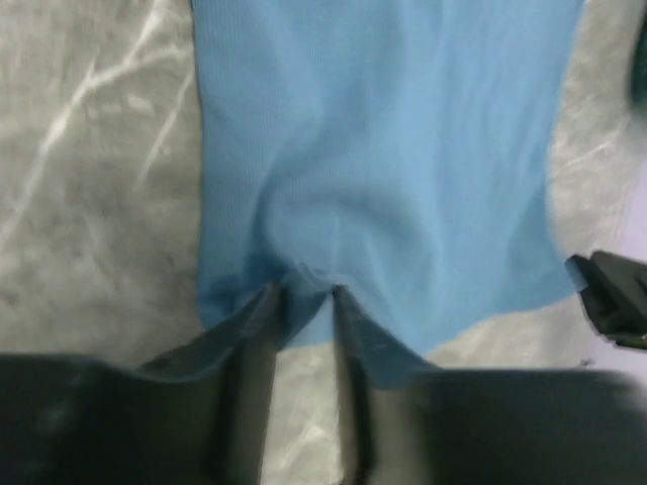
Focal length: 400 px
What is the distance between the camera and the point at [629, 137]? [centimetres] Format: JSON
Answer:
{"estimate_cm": 54.4}
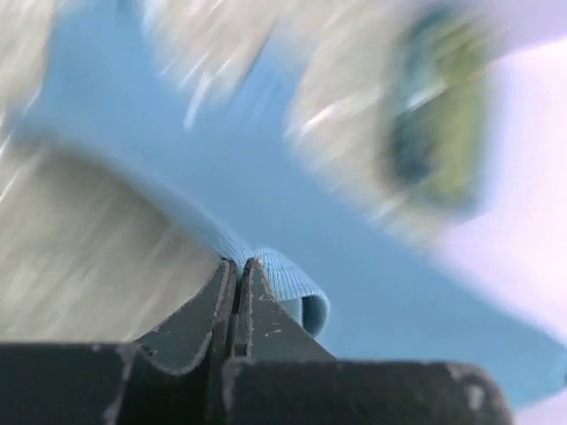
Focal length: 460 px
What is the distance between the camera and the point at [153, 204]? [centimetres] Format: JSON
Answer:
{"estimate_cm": 49.0}
